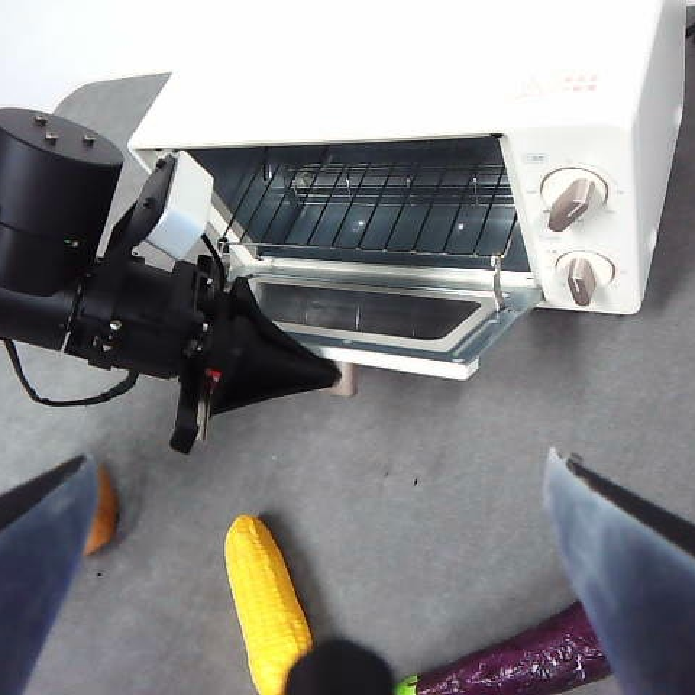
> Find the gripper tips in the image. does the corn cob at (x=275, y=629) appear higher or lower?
In the image, the corn cob at (x=275, y=629) appears lower than the gripper tips.
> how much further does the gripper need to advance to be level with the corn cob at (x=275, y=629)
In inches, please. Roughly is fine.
About 9 in along the axis.
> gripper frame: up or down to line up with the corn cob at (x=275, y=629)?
The gripper should go down.
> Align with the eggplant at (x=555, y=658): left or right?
Right for the eggplant at (x=555, y=658).
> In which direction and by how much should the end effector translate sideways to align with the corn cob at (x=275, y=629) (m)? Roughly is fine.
Best guess: 0.03 m left.
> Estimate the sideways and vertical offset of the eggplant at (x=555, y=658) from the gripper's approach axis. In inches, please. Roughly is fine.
Go 5 in right and 9 in down.
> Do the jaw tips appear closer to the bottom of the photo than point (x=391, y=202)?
Yes.
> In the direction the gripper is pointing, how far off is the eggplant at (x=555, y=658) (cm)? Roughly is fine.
17 cm along the approach axis.
